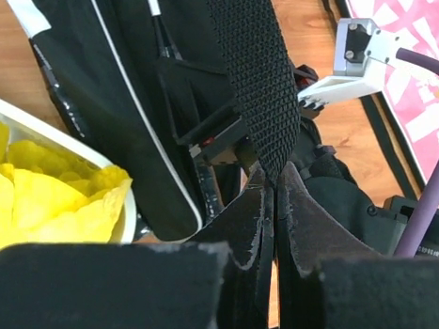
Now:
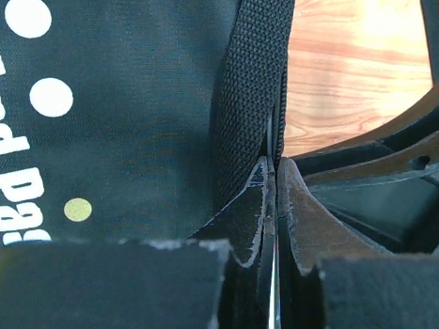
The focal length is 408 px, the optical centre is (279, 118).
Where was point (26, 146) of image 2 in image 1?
hidden
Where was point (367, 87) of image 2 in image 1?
hidden
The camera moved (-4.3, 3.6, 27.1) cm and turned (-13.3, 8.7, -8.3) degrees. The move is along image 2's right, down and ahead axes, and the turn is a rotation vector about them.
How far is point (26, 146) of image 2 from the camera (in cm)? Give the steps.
In image 1: hidden, so can't triangulate
Estimated depth ≈ 17.4 cm
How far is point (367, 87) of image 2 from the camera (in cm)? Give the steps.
In image 1: hidden, so can't triangulate
Estimated depth ≈ 28.6 cm
